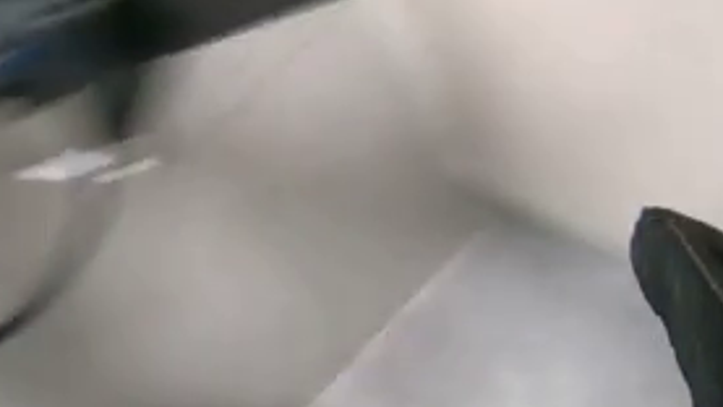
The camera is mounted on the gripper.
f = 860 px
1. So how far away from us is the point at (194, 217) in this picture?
Looks like 82cm.
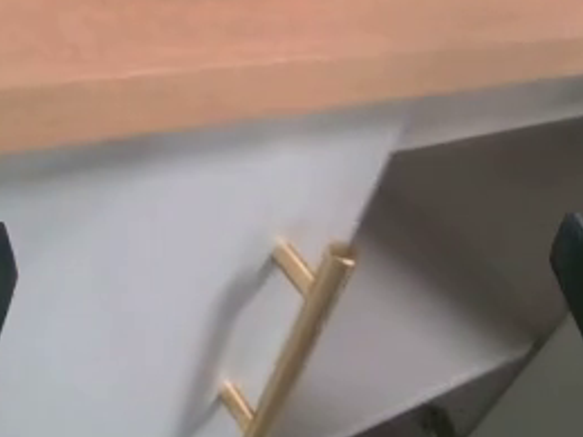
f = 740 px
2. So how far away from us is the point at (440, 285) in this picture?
Looks like 70cm.
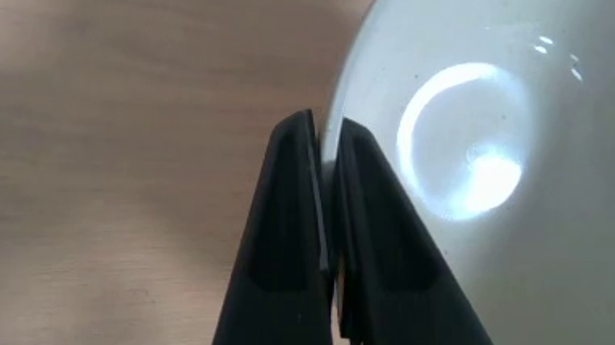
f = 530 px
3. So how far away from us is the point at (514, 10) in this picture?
Looks like 15cm.
